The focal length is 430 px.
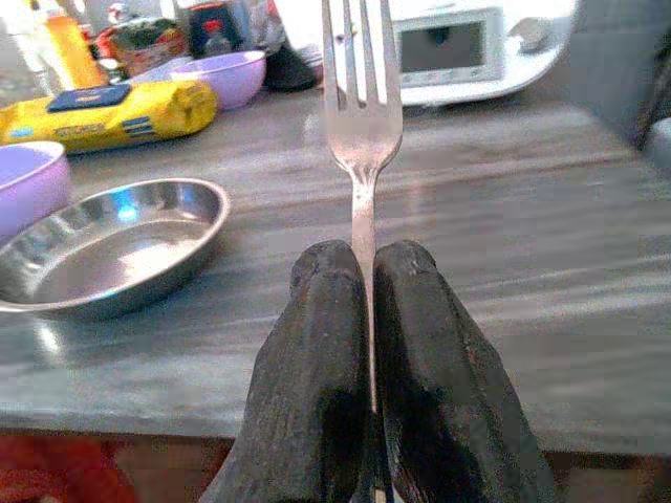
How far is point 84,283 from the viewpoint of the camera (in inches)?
11.14

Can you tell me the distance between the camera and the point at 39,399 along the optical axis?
0.215 metres

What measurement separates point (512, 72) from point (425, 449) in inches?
18.33

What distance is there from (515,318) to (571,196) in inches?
5.46

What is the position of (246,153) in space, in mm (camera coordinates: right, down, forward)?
(-97, -103, 469)

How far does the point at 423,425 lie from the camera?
0.060m

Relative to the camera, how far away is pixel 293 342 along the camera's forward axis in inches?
2.52

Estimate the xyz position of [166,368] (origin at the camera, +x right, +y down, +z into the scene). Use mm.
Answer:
(-87, 62, 218)

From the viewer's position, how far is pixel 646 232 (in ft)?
0.835

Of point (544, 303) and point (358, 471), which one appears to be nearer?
point (358, 471)

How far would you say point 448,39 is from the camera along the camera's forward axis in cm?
45.4

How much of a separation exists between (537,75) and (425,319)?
0.454m

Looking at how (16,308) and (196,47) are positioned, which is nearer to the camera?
(16,308)

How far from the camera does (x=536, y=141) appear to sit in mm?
388

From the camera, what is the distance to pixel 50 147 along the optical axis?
361mm

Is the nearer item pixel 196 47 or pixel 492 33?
pixel 492 33

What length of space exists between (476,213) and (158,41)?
59.0 cm
